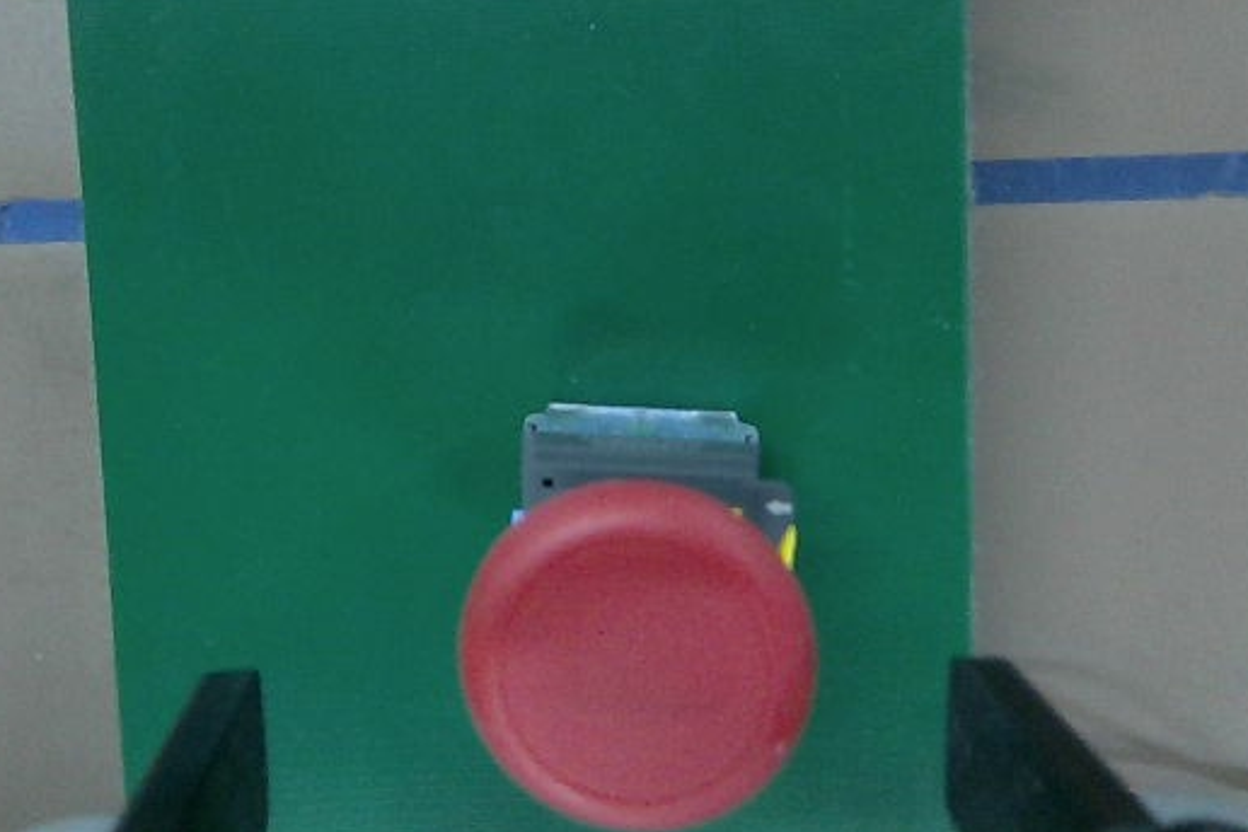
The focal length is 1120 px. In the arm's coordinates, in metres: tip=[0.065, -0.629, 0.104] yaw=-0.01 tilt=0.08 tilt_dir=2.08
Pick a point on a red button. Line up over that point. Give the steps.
Red button: at (637, 627)
Where the gripper would land: (598, 688)
Error right in the picture ≈ 0.005 m
Error up in the picture ≈ 0.011 m
Picture right, in the arm's axes = (cos(yaw), sin(yaw)) = (cos(-0.01), sin(-0.01)) = (1.000, -0.010)
Picture up, in the arm's axes = (-sin(yaw), cos(yaw)) = (0.010, 1.000)
Move = error right × picture right + error up × picture up = 0.005 × (1.000, -0.010) + 0.011 × (0.010, 1.000) = (0.005, 0.011) m
Goal = tip + move = (0.065, -0.629) + (0.005, 0.011) = (0.070, -0.618) m
Distance to move = √(0.005² + 0.011²) = 0.012 m
Lined up before moving (within 0.02 m)? 0.012 < 0.02, so yes
